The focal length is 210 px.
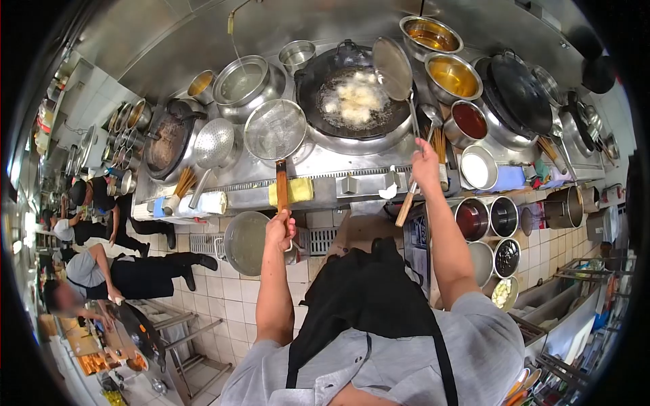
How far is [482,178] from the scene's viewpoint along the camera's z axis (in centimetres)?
61.5

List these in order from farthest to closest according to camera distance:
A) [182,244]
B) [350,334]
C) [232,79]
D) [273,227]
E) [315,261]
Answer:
[182,244]
[315,261]
[232,79]
[273,227]
[350,334]

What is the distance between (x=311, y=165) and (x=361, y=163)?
0.210m

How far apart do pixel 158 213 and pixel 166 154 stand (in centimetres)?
42.3

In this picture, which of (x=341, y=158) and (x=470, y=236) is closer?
(x=470, y=236)

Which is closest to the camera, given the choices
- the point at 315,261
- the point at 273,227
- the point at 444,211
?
the point at 444,211

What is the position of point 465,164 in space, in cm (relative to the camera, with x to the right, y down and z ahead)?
(49.5, -13.4, 60.6)

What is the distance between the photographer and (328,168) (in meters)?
0.850

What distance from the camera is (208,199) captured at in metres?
0.769

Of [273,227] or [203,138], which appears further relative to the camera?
[203,138]

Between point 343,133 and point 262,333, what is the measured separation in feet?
2.272

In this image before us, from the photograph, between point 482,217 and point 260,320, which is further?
point 482,217

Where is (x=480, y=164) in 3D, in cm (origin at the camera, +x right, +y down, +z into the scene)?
(58.2, -14.5, 60.9)

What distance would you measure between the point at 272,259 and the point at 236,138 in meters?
0.664

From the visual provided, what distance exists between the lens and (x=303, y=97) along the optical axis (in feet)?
2.336

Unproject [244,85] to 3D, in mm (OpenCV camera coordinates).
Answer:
(-371, -541, 799)

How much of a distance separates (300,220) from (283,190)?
83.2cm

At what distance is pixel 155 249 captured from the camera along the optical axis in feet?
5.306

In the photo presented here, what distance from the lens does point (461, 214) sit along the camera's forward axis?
678 millimetres

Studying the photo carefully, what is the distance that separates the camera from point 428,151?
45.1 centimetres

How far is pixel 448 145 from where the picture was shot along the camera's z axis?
0.726 metres

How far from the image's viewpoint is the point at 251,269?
0.938m

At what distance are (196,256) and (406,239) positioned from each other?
1695 millimetres
